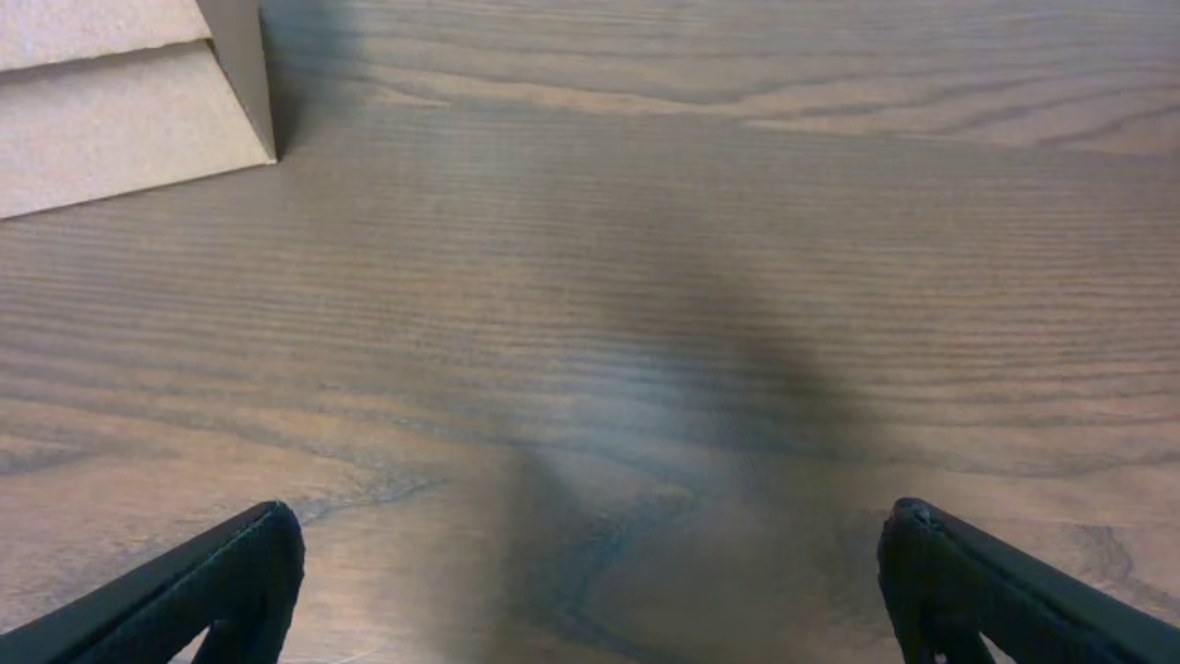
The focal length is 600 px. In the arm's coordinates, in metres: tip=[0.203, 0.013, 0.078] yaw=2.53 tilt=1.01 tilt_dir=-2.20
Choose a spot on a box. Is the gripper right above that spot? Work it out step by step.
Box: pixel (133, 74)
Going straight down, the gripper lands at: (577, 625)
Offset right in the image ≈ -0.162 m
Offset up in the image ≈ 0.168 m
Image right, in the arm's axes = (cos(yaw), sin(yaw)) = (cos(2.53), sin(2.53)) = (-0.819, 0.574)
Image up, in the arm's axes = (-sin(yaw), cos(yaw)) = (-0.574, -0.819)
Move = offset right × image right + offset up × image up = -0.162 × (-0.819, 0.574) + 0.168 × (-0.574, -0.819) = (0.036, -0.231) m
New position = tip + move = (0.203, 0.013) + (0.036, -0.231) = (0.239, -0.218) m
Length of the move = √(0.036² + (-0.231)²) = 0.234 m
Lined up (within 0.02 m)? 0.234 ≥ 0.02, so no
